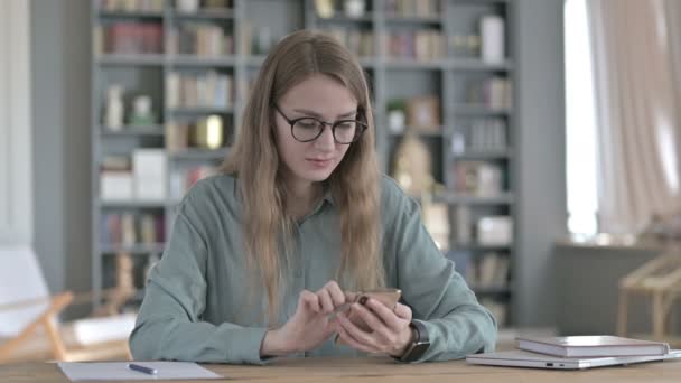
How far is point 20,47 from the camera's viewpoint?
734 centimetres

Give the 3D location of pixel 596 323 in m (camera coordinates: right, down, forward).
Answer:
(1.87, 0.96, 7.94)

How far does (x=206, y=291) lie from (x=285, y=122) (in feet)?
1.23

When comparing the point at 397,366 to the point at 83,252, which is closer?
the point at 397,366

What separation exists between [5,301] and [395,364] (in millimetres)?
4627

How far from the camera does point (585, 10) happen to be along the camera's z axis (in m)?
8.21

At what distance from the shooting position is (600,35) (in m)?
7.98

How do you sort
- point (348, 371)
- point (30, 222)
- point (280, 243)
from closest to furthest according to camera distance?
point (348, 371) < point (280, 243) < point (30, 222)

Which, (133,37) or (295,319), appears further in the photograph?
(133,37)

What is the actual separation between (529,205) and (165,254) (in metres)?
6.44

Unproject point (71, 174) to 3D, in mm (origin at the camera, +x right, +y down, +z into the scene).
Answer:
(-1903, -123, 7691)

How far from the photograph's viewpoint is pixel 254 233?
85.2 inches

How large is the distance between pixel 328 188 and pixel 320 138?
221 mm

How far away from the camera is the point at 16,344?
5191 millimetres

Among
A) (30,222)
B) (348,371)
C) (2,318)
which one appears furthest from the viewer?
(30,222)

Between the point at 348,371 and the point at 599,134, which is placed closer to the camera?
the point at 348,371

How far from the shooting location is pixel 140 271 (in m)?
7.84

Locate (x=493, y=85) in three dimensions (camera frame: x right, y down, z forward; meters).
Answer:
(1.16, -0.80, 8.24)

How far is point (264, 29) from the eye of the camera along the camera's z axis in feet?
26.2

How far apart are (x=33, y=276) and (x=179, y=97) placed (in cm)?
189

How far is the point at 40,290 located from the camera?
639 cm

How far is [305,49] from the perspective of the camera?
2.17m

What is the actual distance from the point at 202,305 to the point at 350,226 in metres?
0.34
